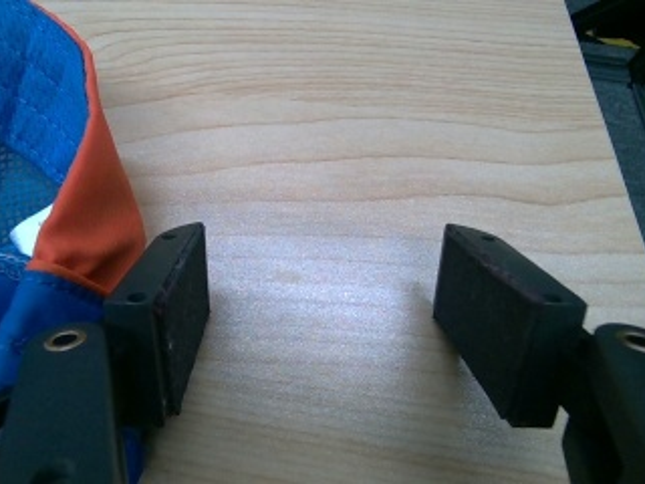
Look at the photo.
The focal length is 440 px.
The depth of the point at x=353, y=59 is 15.4 centimetres.
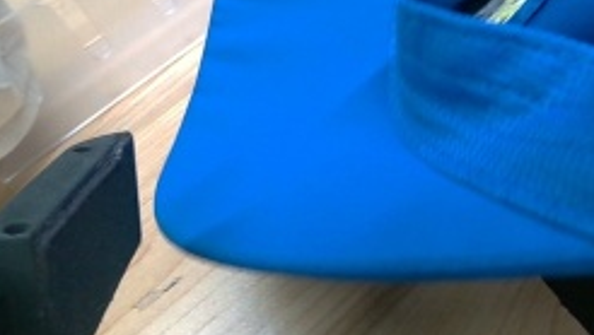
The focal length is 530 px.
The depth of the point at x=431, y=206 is 7.9 centimetres.
